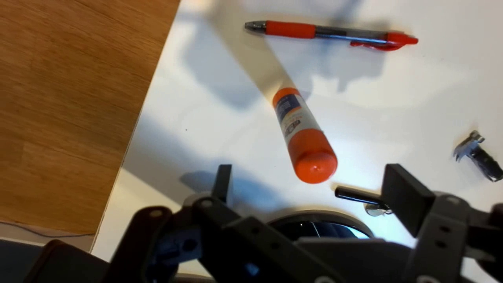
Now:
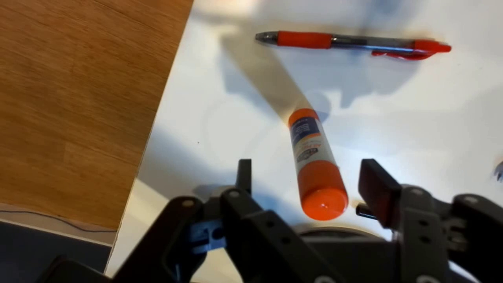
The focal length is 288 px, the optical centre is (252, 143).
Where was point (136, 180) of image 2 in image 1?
[122, 169]
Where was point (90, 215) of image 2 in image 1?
[52, 220]
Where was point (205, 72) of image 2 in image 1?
[195, 59]
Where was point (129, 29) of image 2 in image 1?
[94, 22]
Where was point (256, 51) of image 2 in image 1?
[245, 38]
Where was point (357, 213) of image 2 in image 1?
[336, 195]
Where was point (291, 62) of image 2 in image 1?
[278, 49]
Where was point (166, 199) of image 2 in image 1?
[151, 189]
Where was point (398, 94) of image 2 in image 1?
[372, 82]
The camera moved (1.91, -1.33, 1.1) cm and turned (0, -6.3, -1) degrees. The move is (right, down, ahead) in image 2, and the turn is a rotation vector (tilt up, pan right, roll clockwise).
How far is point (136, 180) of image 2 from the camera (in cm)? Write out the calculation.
Match in image 1: (122, 169)
Lens distortion: small
Without the rotation = (122, 169) rotated by (0, 6.3, 1) degrees = (158, 166)
Disparity in x = 158 − 136 = 22 px
Pixels from centre = 158 − 252 = -94 px
Depth = (focal length × move right − pixels from centre × move ahead) ÷ disparity = (288 × 1.91 − (-94) × 1.1) ÷ 22 = (550.08 − (-103.4)) ÷ 22 = 653.48 ÷ 22 = 29.7 cm
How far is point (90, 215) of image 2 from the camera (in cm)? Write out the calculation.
Match in image 1: (52, 220)
Lens distortion: small
Without the rotation = (52, 220) rotated by (0, 6.3, 1) degrees = (95, 212)
Disparity in x = 95 − 90 = 5 px, too small to triangulate
Estimated depth ≈ 137.1 cm
